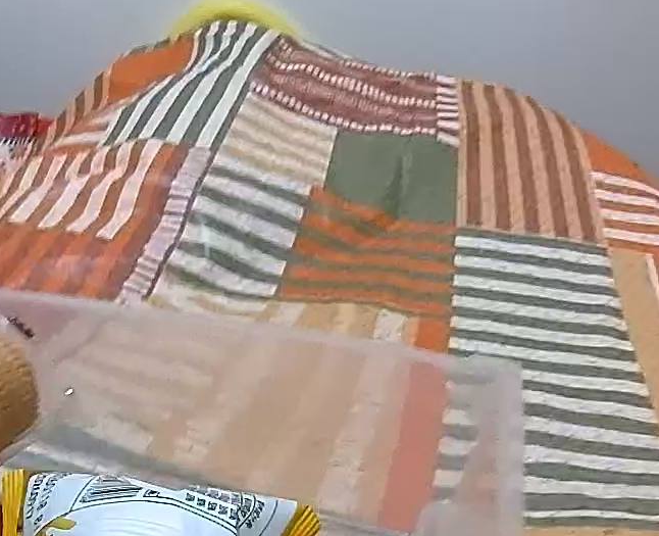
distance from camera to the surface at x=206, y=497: 11.4 centimeters
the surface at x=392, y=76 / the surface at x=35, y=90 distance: 115.8 centimeters
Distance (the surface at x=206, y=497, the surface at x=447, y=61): 141.8 centimeters
